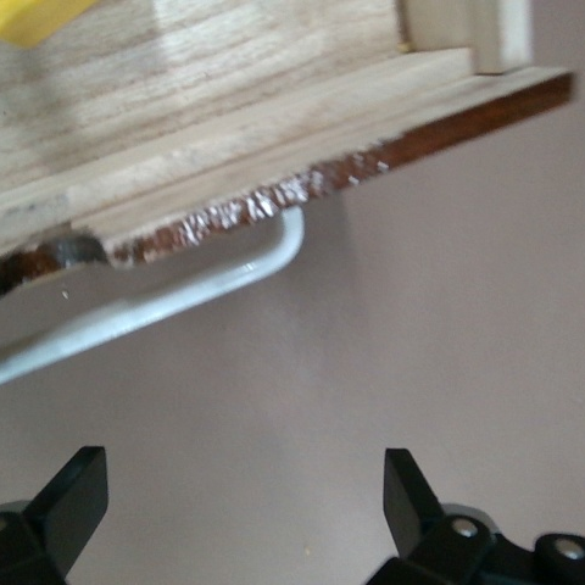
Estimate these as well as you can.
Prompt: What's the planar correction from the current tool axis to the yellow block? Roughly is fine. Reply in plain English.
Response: Translate 77 millimetres to the left and 157 millimetres up.

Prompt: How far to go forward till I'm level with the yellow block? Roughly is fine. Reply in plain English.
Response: Roughly 11 millimetres.

